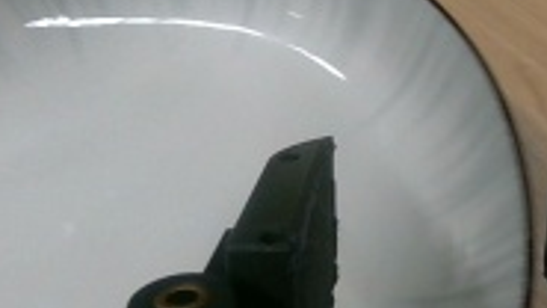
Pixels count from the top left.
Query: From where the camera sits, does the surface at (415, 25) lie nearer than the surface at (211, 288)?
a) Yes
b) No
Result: b) No
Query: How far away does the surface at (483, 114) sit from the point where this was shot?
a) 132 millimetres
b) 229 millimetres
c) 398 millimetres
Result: a) 132 millimetres
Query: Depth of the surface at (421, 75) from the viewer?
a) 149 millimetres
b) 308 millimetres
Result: a) 149 millimetres
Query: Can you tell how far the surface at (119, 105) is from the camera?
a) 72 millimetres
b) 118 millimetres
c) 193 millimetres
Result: c) 193 millimetres
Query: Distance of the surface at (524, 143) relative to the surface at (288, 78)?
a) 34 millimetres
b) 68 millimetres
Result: b) 68 millimetres
